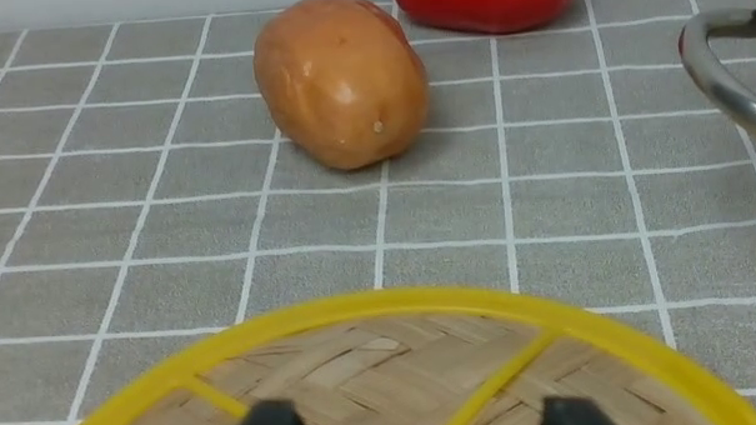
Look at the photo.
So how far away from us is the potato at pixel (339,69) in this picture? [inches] 16.4 inches
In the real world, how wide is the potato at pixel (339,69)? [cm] 6.0 centimetres
